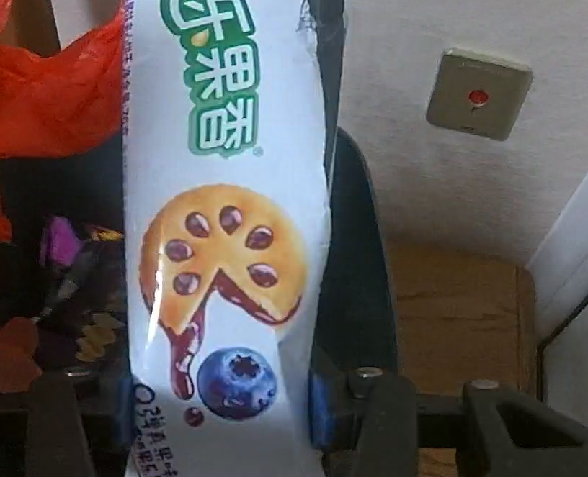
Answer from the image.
Query: Which object has the greater depth, point (x=161, y=166) or point (x=47, y=193)?
A) point (x=47, y=193)
B) point (x=161, y=166)
Result: A
Query: What is the depth value of point (x=140, y=400)?
A) 5.2 cm
B) 9.6 cm
Result: B
Query: How much distance separates the camera from point (x=104, y=124)?
A) 30.1 cm
B) 7.2 cm
C) 14.7 cm
Result: C
